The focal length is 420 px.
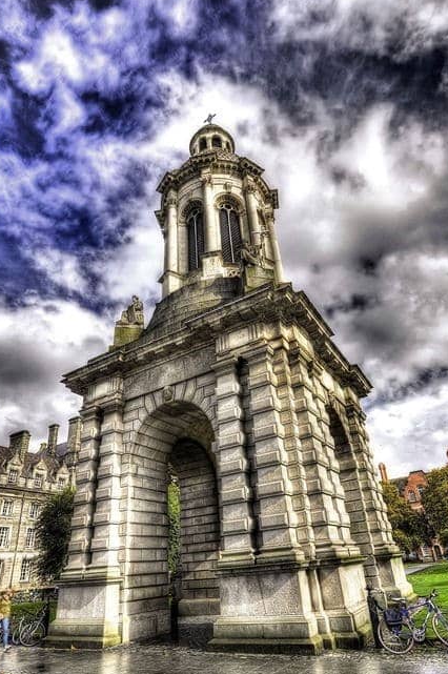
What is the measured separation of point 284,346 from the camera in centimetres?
1352

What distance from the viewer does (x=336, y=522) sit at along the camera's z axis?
11701 millimetres

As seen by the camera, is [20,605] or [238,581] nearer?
[238,581]

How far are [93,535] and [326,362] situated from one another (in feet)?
36.1

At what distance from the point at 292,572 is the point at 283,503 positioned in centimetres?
168

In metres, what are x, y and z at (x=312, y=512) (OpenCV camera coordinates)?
(2.47, 4.88, 11.42)

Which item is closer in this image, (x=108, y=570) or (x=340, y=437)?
(x=108, y=570)

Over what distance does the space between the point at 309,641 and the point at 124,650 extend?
5640 millimetres

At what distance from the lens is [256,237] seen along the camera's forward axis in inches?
832

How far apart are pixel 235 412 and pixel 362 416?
10.2 metres

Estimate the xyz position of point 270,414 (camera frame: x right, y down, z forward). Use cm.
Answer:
(138, 228, 1226)

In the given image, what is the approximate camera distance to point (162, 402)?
15.5 metres

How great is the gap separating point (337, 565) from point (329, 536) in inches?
28.9

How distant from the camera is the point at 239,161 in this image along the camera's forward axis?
80.0 ft

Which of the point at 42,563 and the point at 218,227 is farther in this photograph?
the point at 42,563

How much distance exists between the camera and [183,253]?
75.1 feet

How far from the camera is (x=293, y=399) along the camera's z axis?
13.0 metres

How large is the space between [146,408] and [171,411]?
944 mm

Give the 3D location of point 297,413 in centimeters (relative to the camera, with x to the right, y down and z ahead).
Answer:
(223, 234, 1269)

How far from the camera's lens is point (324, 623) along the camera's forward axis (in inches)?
385

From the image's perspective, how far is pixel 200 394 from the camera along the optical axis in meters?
14.7

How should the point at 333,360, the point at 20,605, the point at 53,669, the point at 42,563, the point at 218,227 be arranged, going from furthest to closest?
1. the point at 42,563
2. the point at 20,605
3. the point at 218,227
4. the point at 333,360
5. the point at 53,669

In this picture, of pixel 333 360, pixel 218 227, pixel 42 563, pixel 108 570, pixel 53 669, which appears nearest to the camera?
pixel 53 669
